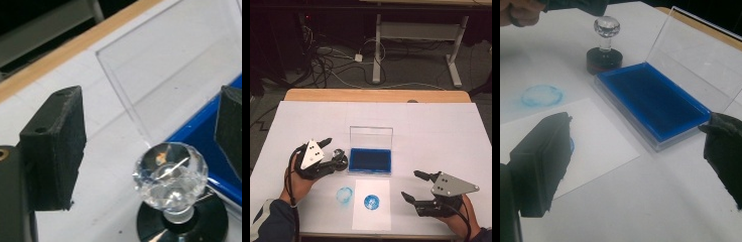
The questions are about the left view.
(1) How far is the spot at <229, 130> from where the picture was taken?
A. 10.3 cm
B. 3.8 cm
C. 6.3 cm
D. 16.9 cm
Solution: A
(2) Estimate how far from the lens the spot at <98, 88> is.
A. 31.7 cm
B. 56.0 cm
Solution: A
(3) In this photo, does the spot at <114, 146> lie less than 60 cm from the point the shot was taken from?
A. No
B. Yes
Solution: B
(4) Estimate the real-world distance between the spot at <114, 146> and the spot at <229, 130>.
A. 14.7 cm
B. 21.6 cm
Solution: A
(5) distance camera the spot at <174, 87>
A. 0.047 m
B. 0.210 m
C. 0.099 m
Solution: B
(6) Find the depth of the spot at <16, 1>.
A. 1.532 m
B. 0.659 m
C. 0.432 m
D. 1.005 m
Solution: A
